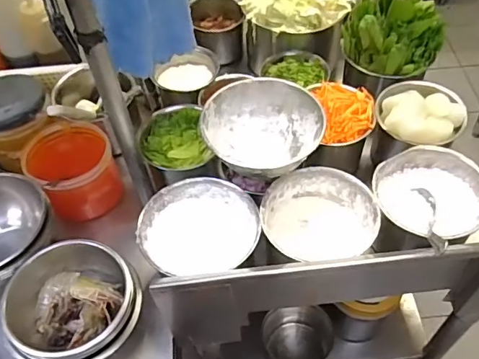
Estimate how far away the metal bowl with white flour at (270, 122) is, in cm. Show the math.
Edge pixels: (199, 127), (325, 127)
Physical span ≈ 18.4 cm
Span in pixels = 325 − 199 = 126 px
Focal length ≈ 470 px
Distance = focal length × physical span / span in pixels = 470 × 18.4 / 126 = 68.6 cm
